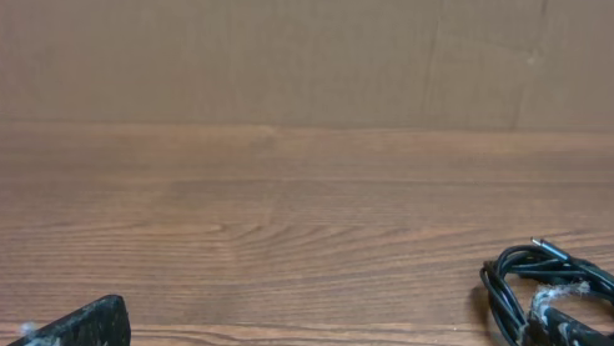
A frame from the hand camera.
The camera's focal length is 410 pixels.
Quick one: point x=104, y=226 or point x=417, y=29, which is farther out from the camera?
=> Point x=417, y=29.
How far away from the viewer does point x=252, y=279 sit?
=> 0.340 metres.
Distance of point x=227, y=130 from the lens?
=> 0.602 metres.
